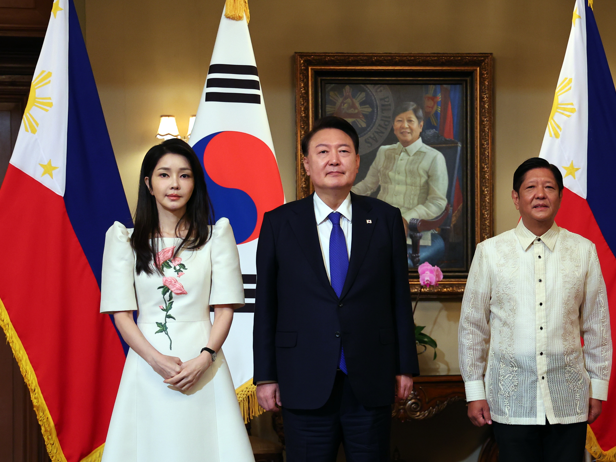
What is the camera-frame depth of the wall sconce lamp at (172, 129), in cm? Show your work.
Edges: (158, 127), (193, 128)
Actual size across the line of sight ~ 18.9 cm
Size in pixels = sqrt((193 - 158)**2 + (128 - 127)**2) = 35 px
Focal length ~ 780 px
Depth = focal length * actual size / size in pixels = 780 * 18.9 / 35 = 421.2 cm
